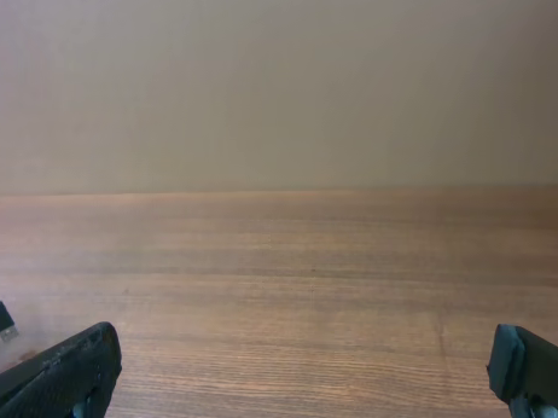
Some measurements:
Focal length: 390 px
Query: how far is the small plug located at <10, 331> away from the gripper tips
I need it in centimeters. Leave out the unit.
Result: 42
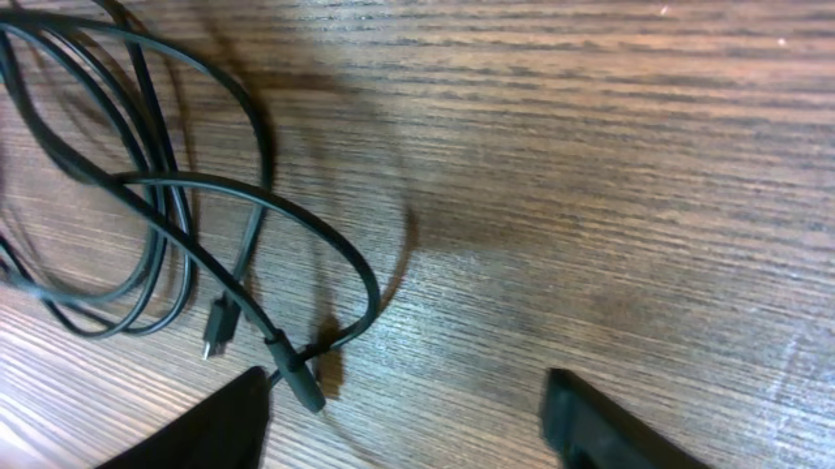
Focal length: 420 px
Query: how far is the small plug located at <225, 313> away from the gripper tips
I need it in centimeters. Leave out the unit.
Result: 9
